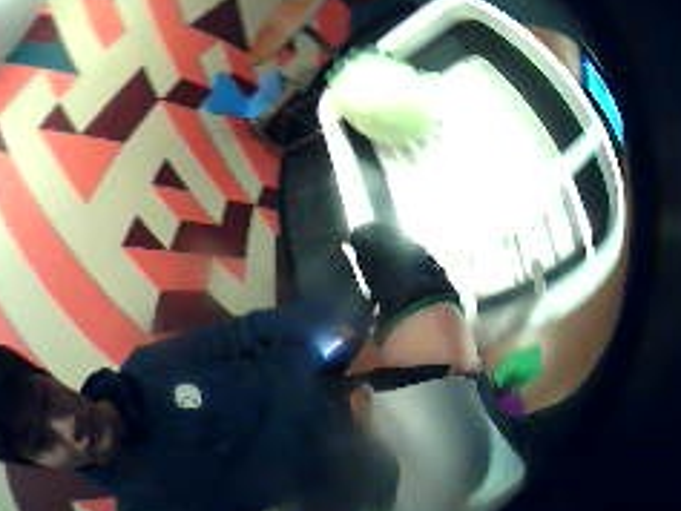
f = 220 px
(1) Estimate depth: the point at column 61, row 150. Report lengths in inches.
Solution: Estimated at 18.8in.
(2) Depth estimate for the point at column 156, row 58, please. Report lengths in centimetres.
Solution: It's 93.9cm away.
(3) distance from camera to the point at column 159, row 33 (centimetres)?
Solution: Roughly 79.0cm.
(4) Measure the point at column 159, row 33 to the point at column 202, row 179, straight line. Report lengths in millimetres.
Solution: ~1424mm
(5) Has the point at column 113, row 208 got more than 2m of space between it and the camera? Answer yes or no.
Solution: No
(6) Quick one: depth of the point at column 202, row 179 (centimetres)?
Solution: I'd estimate 144.8cm.
